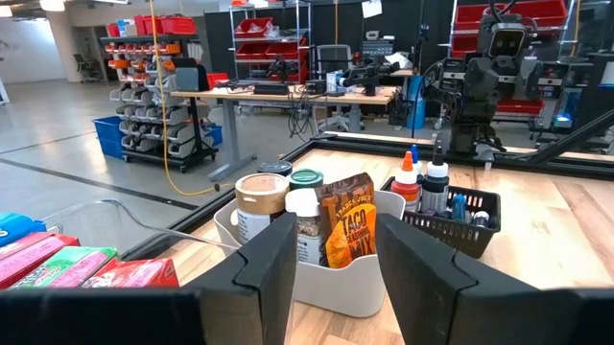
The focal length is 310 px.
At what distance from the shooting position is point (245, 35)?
188.84 inches

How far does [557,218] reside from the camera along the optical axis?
472mm

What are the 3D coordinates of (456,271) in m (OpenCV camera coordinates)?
(0.031, 0.020, 0.065)

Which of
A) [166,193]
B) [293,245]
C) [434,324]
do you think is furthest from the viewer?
[166,193]

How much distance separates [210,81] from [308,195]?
260.1cm

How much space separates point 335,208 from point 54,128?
5.345m

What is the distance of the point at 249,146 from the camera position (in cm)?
373.7

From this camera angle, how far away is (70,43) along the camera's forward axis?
533.5 cm

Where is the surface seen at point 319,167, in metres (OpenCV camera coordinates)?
(0.023, -0.018, 0.702)

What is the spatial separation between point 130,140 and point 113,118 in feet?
1.349

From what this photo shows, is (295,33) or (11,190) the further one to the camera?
(295,33)

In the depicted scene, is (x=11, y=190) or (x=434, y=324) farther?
(x=11, y=190)

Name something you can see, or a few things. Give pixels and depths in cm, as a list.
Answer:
- grey bin (317, 287): 30.4 cm

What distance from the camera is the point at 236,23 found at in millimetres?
4877

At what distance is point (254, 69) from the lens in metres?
5.034

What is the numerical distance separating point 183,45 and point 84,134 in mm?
2526

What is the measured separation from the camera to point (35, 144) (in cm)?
377.5

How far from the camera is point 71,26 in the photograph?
5.353 metres
